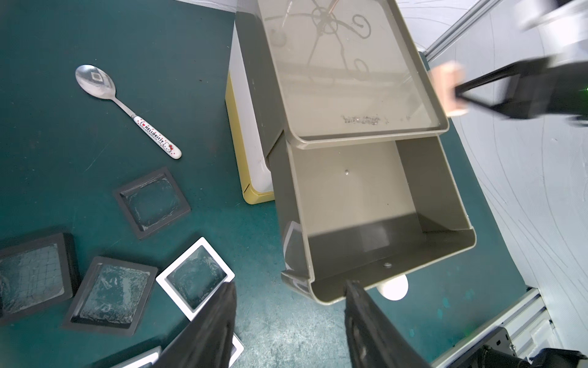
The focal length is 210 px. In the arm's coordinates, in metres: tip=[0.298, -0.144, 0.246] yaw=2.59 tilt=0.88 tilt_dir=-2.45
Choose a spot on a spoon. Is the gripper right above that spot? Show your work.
Spoon: at (95, 81)
Going straight down, the gripper lands at: (233, 271)
Offset right in the image ≈ -0.212 m
Offset up in the image ≈ 0.234 m
Image right, in the arm's axes = (cos(yaw), sin(yaw)) = (cos(2.59), sin(2.59)) = (-0.852, 0.524)
Image up, in the arm's axes = (-sin(yaw), cos(yaw)) = (-0.524, -0.852)
Move = offset right × image right + offset up × image up = -0.212 × (-0.852, 0.524) + 0.234 × (-0.524, -0.852) = (0.058, -0.310) m
Goal = tip + move = (0.298, -0.144) + (0.058, -0.310) = (0.356, -0.454) m
Length of the move = √(0.058² + (-0.310)²) = 0.315 m
Lined up (within 0.02 m)? 0.315 ≥ 0.02, so no
